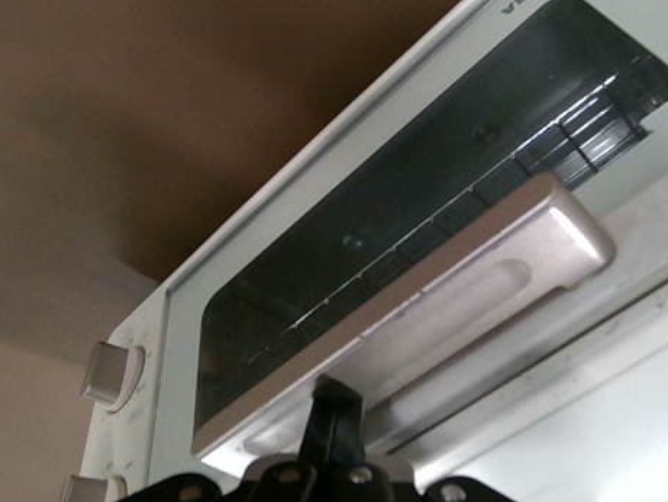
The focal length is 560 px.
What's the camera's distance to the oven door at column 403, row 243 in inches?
10.8
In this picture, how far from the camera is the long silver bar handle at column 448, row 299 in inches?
5.3
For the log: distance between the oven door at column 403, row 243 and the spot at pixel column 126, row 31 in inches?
6.5
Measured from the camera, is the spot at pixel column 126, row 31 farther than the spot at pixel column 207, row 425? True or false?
true
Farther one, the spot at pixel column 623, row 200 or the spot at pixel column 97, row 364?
spot at pixel column 97, row 364
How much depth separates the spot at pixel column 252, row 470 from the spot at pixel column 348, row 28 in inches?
5.8
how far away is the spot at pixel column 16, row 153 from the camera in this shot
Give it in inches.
11.8
